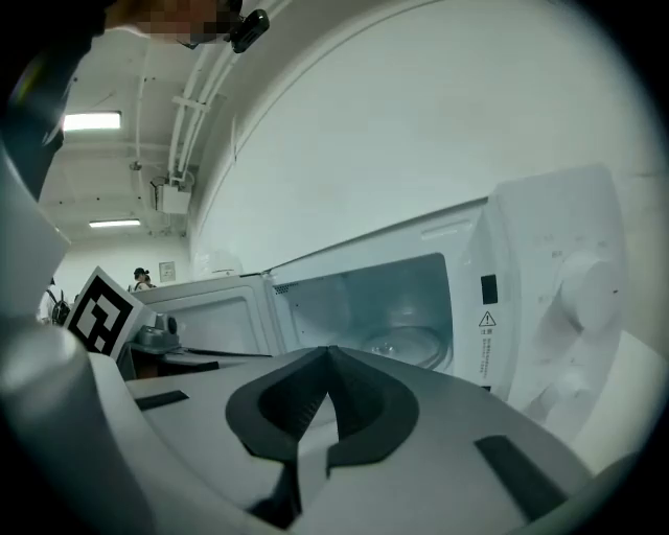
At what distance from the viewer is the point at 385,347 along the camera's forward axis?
311 millimetres

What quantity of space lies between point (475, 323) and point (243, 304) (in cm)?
32.7

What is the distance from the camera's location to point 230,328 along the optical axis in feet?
0.798

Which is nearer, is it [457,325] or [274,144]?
[457,325]

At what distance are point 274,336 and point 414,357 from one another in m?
0.269

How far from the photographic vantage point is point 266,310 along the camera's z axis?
0.290 meters

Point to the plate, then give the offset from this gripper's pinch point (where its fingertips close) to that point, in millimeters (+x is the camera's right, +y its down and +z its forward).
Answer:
(401,344), offset (153, 108, 196)

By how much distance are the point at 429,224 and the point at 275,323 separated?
0.306 meters

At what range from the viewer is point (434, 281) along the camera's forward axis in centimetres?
32.6

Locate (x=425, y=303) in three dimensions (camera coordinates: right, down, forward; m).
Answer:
(0.220, 0.083, 0.339)

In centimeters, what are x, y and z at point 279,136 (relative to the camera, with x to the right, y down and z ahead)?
(-29.0, -71.8, 68.4)

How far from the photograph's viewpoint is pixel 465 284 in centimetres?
10.7

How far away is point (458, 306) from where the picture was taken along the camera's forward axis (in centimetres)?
11.2

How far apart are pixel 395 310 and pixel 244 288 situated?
1.166ft

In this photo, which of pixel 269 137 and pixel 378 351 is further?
pixel 269 137

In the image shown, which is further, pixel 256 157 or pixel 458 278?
pixel 256 157

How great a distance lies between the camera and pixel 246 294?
0.269 meters

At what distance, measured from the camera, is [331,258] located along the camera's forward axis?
19.8cm
